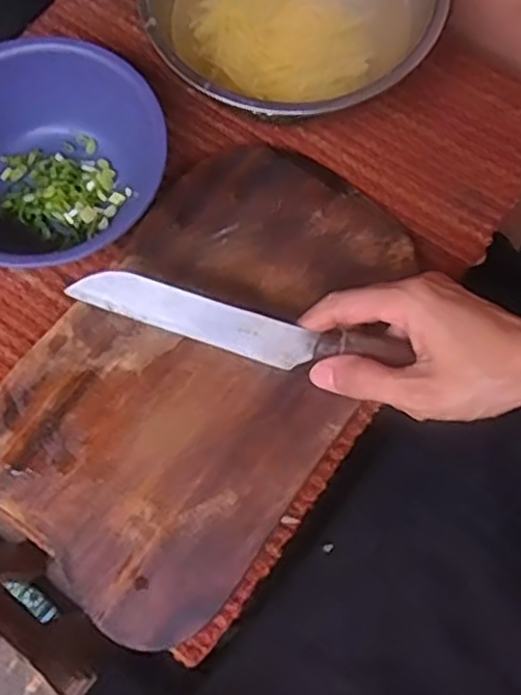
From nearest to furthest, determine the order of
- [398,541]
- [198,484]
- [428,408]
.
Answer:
[428,408] < [198,484] < [398,541]

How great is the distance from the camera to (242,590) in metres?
0.435

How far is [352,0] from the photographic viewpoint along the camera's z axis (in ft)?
1.694

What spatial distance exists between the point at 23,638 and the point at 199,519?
114mm

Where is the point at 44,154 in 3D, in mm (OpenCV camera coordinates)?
(-150, -134, 509)

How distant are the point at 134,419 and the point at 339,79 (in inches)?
10.45

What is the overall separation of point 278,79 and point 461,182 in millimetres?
142

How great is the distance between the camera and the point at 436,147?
514 millimetres

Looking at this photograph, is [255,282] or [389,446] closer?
[255,282]

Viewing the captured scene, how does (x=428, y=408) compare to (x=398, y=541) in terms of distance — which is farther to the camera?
(x=398, y=541)

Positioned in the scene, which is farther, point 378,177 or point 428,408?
point 378,177

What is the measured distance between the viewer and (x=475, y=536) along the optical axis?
452mm

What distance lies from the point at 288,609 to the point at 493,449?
166 millimetres

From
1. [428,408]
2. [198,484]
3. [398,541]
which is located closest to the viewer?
[428,408]

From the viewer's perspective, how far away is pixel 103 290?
41.0 centimetres

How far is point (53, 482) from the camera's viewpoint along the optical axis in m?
0.439

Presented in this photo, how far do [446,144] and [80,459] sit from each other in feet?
1.056

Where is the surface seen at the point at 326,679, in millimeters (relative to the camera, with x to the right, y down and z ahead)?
(39, 195, 445)

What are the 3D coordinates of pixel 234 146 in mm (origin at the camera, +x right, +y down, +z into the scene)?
(-19, -140, 514)

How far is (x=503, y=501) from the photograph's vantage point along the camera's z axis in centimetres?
45.1

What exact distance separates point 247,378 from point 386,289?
105 millimetres

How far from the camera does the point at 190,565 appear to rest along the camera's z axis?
0.424 m

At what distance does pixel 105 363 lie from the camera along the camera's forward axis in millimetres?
456
